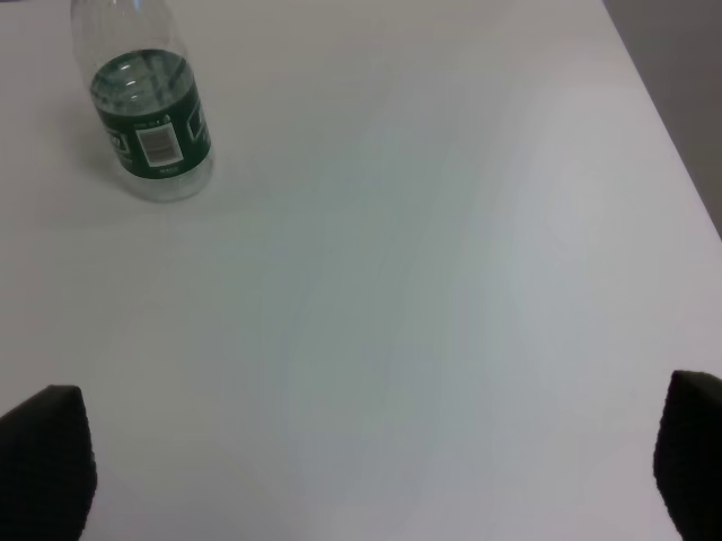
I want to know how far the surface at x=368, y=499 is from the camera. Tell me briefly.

Estimated at 32.5 cm.

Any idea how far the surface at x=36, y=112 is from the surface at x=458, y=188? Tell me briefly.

Around 30.9 cm.

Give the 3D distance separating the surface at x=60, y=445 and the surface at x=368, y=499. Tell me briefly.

Estimated: 23.8 cm.

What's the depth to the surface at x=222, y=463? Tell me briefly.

33.7 cm or so.

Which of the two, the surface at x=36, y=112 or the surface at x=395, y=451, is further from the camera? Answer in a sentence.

The surface at x=36, y=112 is farther.

